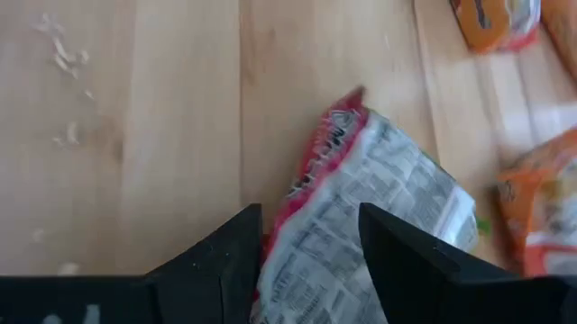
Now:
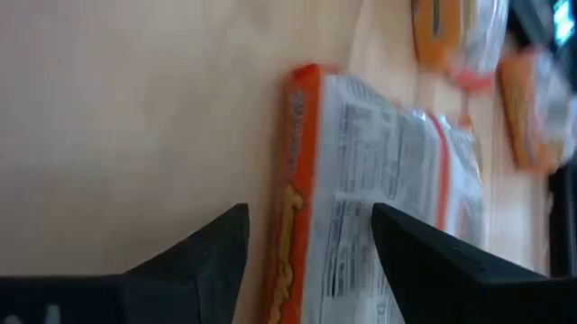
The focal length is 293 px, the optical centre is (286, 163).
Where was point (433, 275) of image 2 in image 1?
on the gripper
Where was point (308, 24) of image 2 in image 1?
[399, 83]
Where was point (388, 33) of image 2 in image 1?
[446, 47]
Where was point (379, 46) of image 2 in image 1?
[444, 63]
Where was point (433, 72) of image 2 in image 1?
[487, 54]
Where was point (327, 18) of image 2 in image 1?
[407, 68]
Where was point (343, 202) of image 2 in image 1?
moved
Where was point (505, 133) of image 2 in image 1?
[559, 66]
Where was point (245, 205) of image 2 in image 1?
on the gripper
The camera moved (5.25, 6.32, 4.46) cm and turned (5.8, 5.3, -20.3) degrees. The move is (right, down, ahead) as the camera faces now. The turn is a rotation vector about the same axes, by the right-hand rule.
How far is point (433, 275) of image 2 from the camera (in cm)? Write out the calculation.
Same point in image 1: it moves with the camera, so can't triangulate
Depth by eye ≈ 7.0 cm
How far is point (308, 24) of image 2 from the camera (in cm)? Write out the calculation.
Same point in image 1: (399, 83)
Lens distortion: small
Corrected for the turn = (399, 83) rotated by (-5.8, -5.3, 20.3) degrees = (382, 153)
Parallax in y = 153 - 24 = 129 px
Pixels from centre = 153 - 163 = -10 px
Depth = (focal length · move down - pixels from centre · move ahead) / parallax = (293 · 6.32 - (-10) · 4.46) / 129 = (1851.76 - (-44.6)) / 129 = 1896.36 / 129 = 14.7 cm
